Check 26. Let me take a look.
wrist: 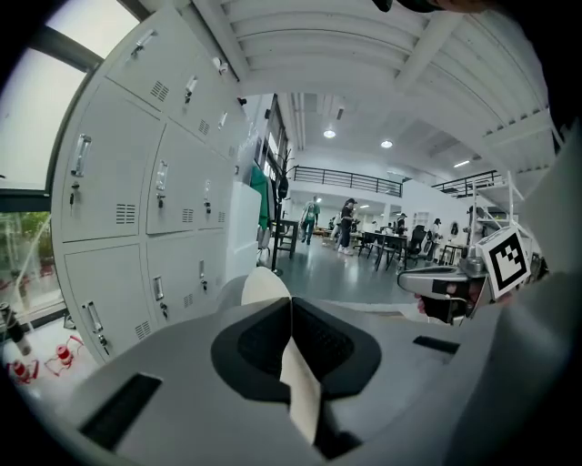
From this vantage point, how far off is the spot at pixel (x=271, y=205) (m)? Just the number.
2.01
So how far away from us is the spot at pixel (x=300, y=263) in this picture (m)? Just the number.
2.51
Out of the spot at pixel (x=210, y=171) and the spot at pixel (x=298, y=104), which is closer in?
spot at pixel (x=210, y=171)
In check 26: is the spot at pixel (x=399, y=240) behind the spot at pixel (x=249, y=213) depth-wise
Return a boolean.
True
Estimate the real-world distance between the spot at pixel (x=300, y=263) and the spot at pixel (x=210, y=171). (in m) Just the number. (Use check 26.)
2.16
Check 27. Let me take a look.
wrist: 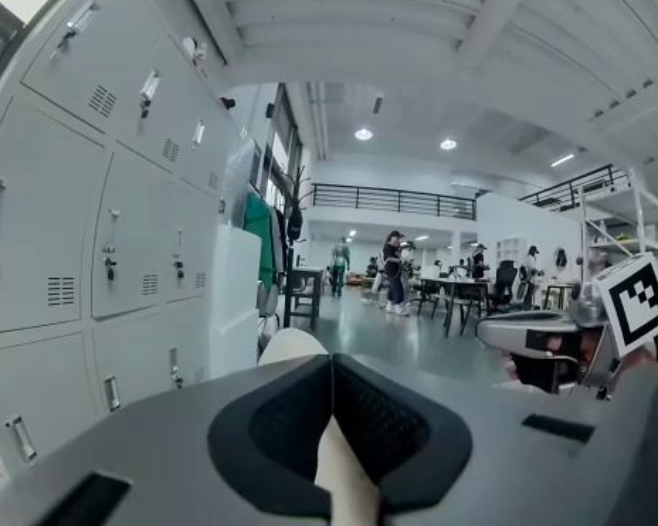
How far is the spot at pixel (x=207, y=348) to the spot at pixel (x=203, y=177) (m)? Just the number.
0.80
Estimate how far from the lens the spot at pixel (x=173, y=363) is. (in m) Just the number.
0.69
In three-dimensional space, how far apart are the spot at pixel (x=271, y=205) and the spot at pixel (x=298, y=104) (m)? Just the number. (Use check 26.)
4.29
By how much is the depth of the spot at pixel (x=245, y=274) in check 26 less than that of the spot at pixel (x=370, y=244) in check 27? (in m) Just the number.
4.59
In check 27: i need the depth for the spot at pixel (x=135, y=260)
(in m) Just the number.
0.51
